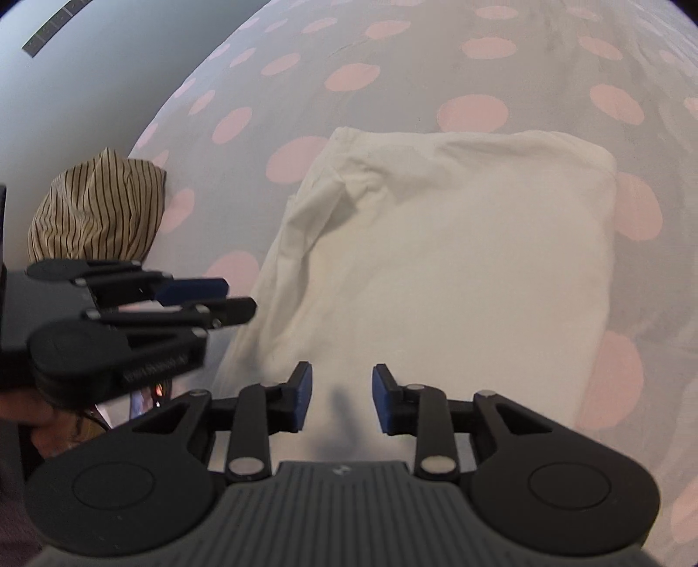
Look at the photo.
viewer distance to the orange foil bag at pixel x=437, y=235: Not in the image
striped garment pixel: x=96, y=204
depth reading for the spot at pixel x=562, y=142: 0.208 metres
